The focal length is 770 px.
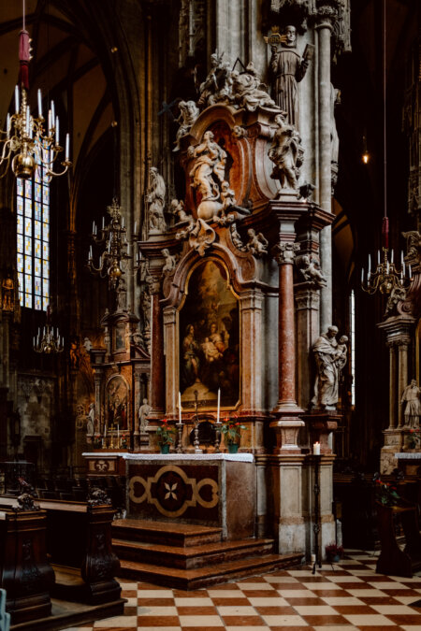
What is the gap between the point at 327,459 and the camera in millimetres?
9938

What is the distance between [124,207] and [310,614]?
45.0 feet

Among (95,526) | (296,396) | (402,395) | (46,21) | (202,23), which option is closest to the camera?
(95,526)

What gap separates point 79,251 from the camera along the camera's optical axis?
3067 centimetres

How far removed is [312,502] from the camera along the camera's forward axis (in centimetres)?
977

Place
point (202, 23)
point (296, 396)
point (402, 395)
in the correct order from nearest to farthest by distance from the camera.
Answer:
point (296, 396) → point (202, 23) → point (402, 395)

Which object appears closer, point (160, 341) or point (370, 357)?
point (160, 341)

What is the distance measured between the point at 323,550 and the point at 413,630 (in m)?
3.22

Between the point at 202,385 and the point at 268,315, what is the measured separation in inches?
54.9

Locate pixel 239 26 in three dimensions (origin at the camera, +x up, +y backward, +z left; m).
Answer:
(4.36, -11.63, -0.44)

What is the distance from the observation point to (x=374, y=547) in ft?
35.5

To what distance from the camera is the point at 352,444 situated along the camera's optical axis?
28.8m

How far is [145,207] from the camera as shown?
18.4m

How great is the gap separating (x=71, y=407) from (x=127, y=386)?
35.8 feet

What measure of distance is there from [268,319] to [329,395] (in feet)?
4.33

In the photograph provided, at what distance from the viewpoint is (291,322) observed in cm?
994

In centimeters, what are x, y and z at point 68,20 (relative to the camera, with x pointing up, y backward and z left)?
(922, -2405, 442)

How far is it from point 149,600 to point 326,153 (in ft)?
22.2

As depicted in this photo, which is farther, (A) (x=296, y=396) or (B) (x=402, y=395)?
(B) (x=402, y=395)

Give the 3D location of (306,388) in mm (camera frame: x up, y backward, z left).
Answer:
(-975, -10297, -1281)

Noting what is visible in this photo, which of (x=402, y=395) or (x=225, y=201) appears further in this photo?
(x=402, y=395)

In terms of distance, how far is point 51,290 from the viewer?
97.3 feet

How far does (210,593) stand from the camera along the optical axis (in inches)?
303
